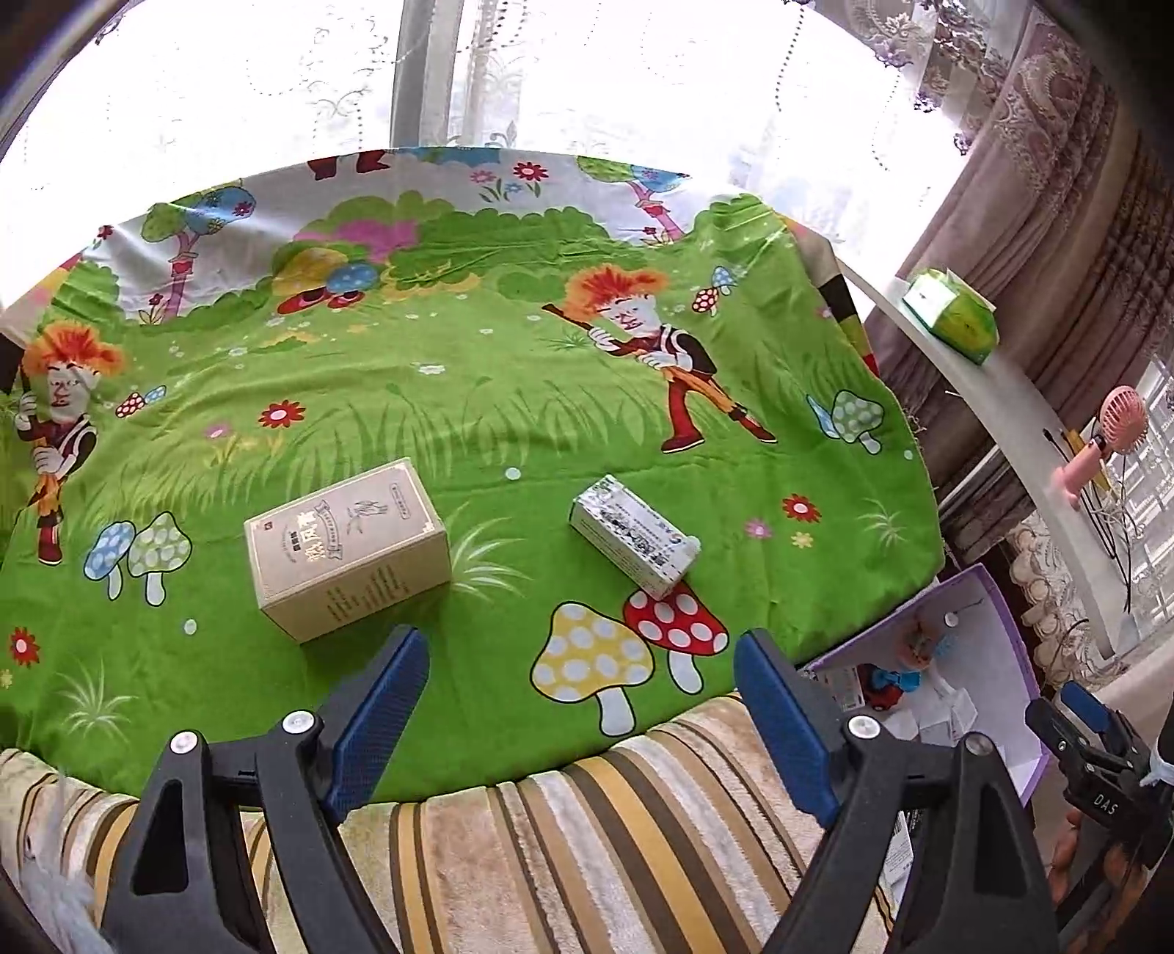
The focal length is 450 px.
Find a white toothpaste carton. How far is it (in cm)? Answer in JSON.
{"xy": [609, 514], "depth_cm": 25.6}
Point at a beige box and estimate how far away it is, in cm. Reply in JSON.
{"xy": [360, 544], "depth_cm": 18.8}
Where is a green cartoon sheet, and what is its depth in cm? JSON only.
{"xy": [532, 326], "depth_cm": 40.2}
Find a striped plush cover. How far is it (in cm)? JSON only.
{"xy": [670, 842], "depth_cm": 12.7}
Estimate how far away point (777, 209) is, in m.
0.577
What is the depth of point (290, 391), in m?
0.303
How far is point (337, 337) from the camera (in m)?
0.353
